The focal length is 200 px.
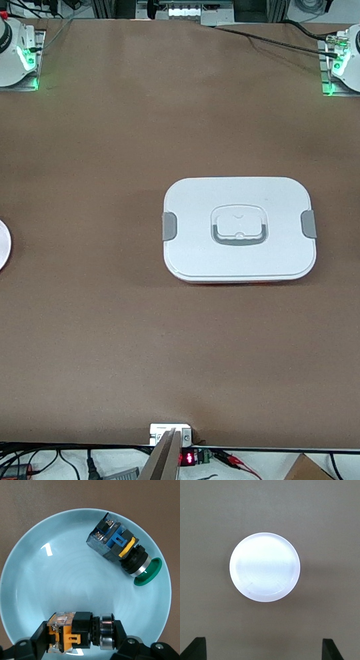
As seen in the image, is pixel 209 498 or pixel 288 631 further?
pixel 288 631

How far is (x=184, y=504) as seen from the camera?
513 millimetres

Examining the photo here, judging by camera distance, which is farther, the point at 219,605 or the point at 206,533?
the point at 219,605

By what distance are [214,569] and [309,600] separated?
0.27 metres

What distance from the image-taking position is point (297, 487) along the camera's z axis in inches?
19.54

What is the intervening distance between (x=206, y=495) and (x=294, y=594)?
0.35 m

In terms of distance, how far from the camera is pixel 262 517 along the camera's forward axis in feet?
1.68

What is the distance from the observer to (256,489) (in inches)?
19.70

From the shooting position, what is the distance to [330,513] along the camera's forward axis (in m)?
0.51

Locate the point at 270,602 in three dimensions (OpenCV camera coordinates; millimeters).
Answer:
(3, 91, 553)

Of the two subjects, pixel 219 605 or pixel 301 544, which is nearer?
pixel 301 544

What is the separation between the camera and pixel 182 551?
0.53m

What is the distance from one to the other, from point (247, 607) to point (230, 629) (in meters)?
0.08

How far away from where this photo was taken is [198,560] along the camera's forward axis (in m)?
0.54

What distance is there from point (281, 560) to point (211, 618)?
258 millimetres

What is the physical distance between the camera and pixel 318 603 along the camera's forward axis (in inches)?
21.58

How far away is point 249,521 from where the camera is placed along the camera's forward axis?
515mm

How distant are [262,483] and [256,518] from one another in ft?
0.28

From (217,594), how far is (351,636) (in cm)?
40.0

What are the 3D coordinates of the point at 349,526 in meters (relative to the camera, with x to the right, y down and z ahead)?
(0.207, -0.115, 0.509)

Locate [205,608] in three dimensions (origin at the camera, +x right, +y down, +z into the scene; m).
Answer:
(-0.181, 0.108, 0.561)
